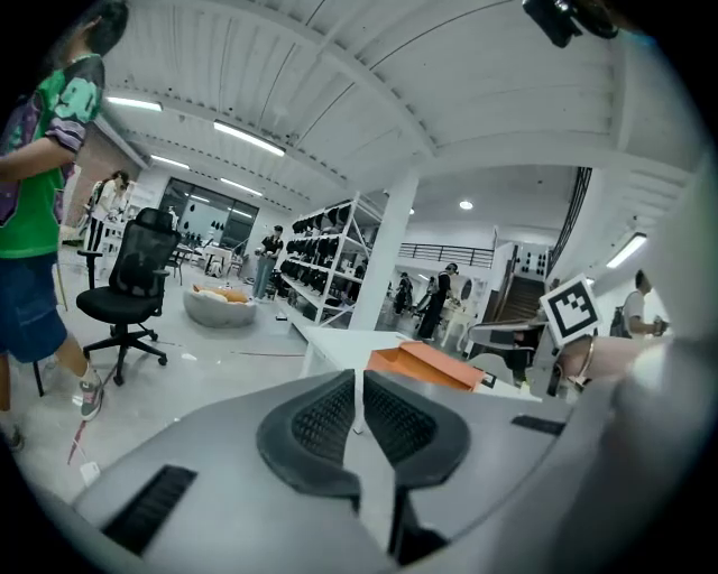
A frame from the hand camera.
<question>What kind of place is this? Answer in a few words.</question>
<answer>A large indoor workspace</answer>
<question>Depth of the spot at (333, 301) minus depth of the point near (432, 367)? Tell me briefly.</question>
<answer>Estimated 179 centimetres.</answer>
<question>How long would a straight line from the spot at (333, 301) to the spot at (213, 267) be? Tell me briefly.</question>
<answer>418 centimetres</answer>
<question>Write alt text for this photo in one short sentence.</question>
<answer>A fisheye view past dark gripper fingers shows several people, an office chair and storage shelves in a white room.</answer>
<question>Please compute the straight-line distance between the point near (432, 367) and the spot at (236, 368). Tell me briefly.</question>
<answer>Around 158 centimetres, point to point.</answer>
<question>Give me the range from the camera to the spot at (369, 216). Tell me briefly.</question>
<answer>219 centimetres or so.</answer>
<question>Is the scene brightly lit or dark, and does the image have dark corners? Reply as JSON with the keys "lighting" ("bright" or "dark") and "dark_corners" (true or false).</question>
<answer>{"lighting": "bright", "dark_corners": true}</answer>
